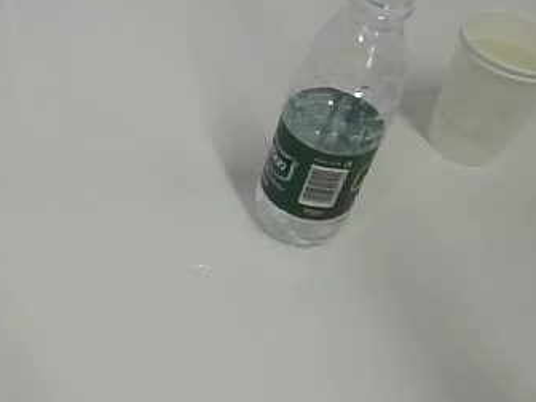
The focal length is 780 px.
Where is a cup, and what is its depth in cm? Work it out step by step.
Position in the image: (509, 56)
Edges: (476, 164), (524, 16)
Size in pixels = √((524 − 476)² + (164 − 16)²) = 156 px
Actual size ≈ 9.5 cm
Depth = focal length × actual size ÷ size in pixels = 780 × 9.5 ÷ 156 = 47.5 cm
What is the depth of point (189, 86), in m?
0.549
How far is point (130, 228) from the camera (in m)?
0.459
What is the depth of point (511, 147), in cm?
55.0
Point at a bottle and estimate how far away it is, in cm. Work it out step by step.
Position in the image: (346, 88)
Edges: (296, 79), (389, 120)
Size in pixels = √((389 − 296)² + (120 − 79)²) = 102 px
Actual size ≈ 5.1 cm
Depth = focal length × actual size ÷ size in pixels = 780 × 5.1 ÷ 102 = 39.0 cm
